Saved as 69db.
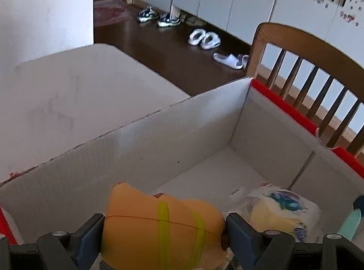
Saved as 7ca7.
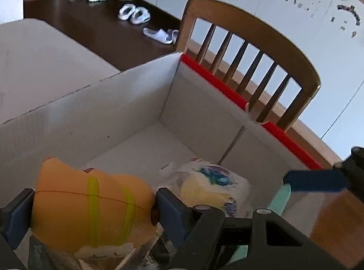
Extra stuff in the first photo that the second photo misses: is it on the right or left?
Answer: Left.
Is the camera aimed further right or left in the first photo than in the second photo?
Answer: Left.
